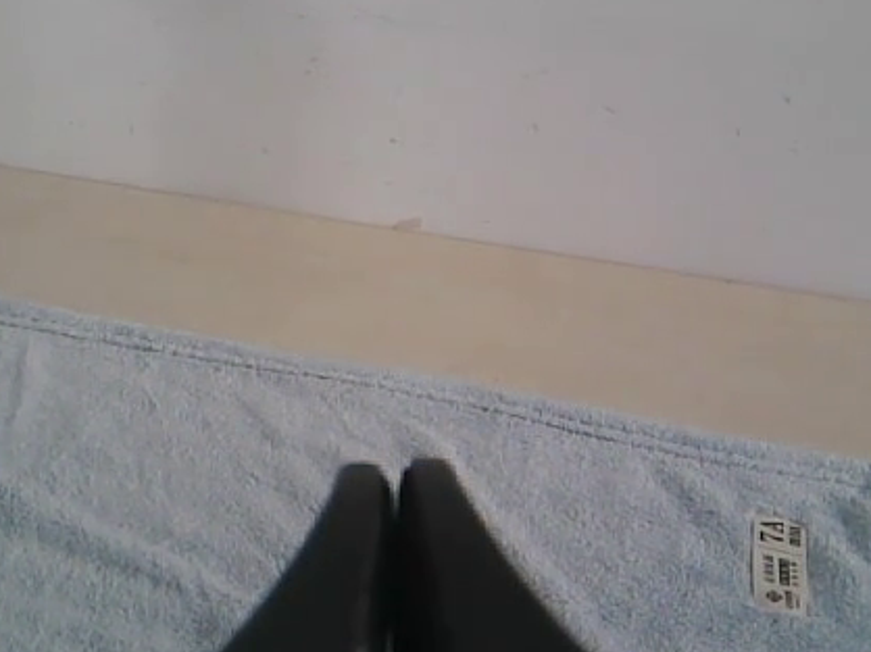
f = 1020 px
Question: Estimate the camera's range to the small white tag at (778,548). Spell it out.
Answer: Four hundred thirty-three millimetres

Question: Ignore everything else; how wide is the small white tag at (778,548)? Spell it out.
Answer: Twenty-three millimetres

Question: Compute the depth of the towel at (15,511) in camera coordinates. Spell it out.
Answer: Four hundred forty millimetres

